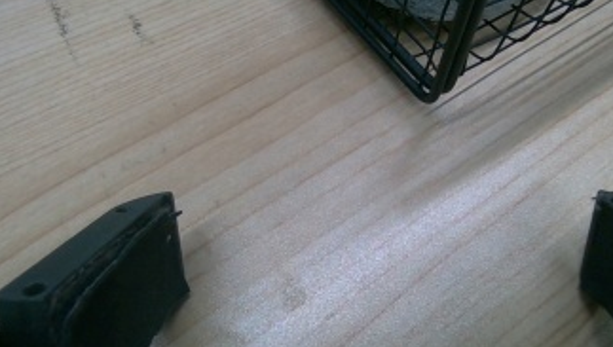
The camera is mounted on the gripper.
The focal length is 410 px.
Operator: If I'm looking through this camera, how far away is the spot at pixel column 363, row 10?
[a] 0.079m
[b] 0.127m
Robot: b
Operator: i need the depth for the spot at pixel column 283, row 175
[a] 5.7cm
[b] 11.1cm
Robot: b
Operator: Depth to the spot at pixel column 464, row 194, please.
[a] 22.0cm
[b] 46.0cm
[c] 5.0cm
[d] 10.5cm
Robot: d
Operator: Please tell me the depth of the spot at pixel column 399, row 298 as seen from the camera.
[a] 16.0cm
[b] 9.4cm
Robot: b
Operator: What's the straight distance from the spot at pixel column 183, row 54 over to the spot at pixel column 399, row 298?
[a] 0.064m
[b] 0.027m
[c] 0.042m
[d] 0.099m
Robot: d
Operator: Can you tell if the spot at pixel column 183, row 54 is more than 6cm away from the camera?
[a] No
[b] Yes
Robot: b
